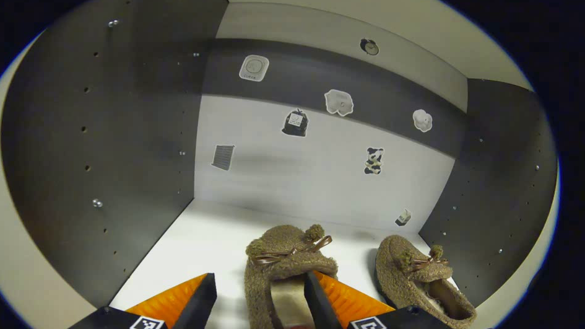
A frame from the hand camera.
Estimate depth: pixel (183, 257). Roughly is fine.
20 cm

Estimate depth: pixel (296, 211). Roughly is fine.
40 cm

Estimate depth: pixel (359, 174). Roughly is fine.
36 cm

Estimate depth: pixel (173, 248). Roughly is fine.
20 cm

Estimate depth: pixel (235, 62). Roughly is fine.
27 cm

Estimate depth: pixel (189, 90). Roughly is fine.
24 cm

